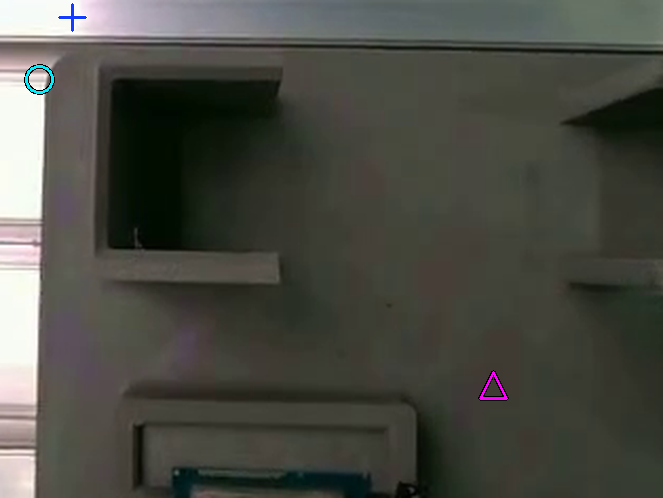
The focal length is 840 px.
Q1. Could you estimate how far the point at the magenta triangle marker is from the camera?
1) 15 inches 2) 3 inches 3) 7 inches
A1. 3)

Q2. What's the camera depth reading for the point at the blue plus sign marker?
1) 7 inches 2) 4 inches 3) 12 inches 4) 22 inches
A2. 1)

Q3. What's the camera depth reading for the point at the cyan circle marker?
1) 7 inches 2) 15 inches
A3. 1)

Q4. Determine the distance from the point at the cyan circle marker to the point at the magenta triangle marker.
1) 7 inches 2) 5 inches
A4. 2)

